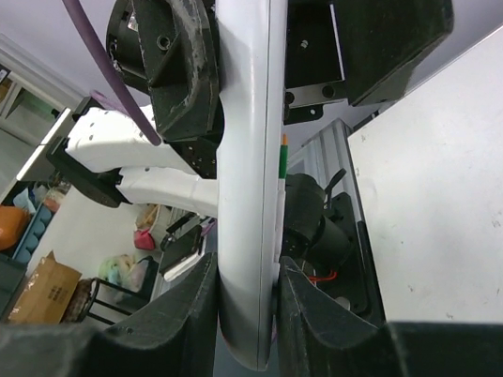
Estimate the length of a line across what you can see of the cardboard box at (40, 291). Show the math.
True span ≈ 23.4 cm
Edges: (26, 284), (67, 306)
Apparent span = √((67 − 26)² + (306 − 284)²) = 47 px
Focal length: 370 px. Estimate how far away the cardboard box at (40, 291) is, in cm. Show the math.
Depth = focal length × true span / apparent span = 370 × 23.4 / 47 = 184.2 cm
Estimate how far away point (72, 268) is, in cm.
208.3
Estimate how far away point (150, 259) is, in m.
2.44
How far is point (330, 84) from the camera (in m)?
0.18
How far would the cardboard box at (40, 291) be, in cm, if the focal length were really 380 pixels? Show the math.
Depth = focal length × true span / apparent span = 380 × 23.4 / 47 = 189.2 cm
